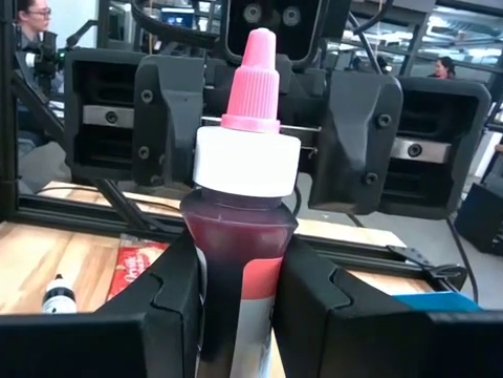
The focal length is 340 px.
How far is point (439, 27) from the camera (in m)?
4.343
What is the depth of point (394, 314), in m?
0.043
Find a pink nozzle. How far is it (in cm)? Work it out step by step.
Location: (250, 116)
Edge pixels: (234, 80), (279, 80)
Size in the image = 279 − 234 = 45 px
Real size ≈ 1.1 cm
Distance from the camera = focal length × real size ÷ size in the image = 340 × 1.1 ÷ 45 = 8.3 cm
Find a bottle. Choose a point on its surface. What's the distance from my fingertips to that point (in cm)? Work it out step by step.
Where the fingertips would meet: at (239, 244), depth ≈ 10.9 cm
Bottle: at (239, 218), depth ≈ 7.8 cm
Forward = object depth − fingertip depth = 7.8 − 10.9 = -3.1 cm
Right of the fingertips ≈ -0.3 cm
Down from the fingertips ≈ -1.1 cm
Straight-line distance = √(forward² + right² + down²) = √((-3.1)² + (-0.3)² + (-1.1)²) = 3.3 cm
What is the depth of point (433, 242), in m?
2.802
